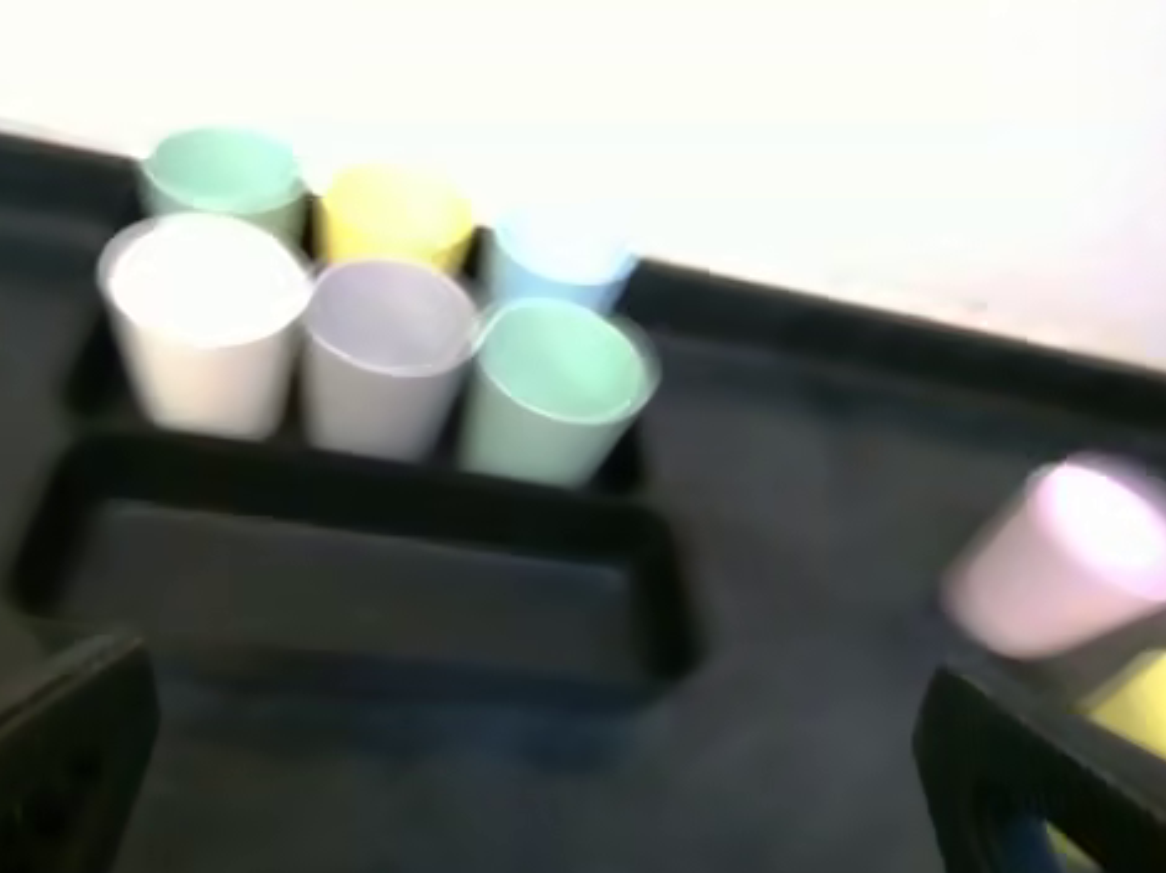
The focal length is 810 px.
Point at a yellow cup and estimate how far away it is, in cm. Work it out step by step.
Location: (398, 214)
Opposite edges: (322, 210), (473, 223)
Span in the image = √((473 - 322)² + (223 - 210)²) = 152 px
Real span ≈ 7.5 cm
Distance from the camera = focal length × real span / span in the image = 810 × 7.5 / 152 = 40.0 cm
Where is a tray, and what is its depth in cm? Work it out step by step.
Location: (348, 574)
Opposite edges: (25, 537), (690, 613)
Span in the image = √((690 - 25)² + (613 - 537)²) = 669 px
Real span ≈ 26.5 cm
Distance from the camera = focal length × real span / span in the image = 810 × 26.5 / 669 = 32.1 cm
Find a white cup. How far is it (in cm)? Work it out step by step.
Location: (204, 283)
Opposite edges: (182, 431), (213, 217)
Span in the image = √((213 - 182)² + (431 - 217)²) = 216 px
Real span ≈ 9.6 cm
Distance from the camera = focal length × real span / span in the image = 810 × 9.6 / 216 = 36.0 cm
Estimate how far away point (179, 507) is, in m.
0.35
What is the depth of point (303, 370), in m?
0.35
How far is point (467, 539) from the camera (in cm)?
37.7
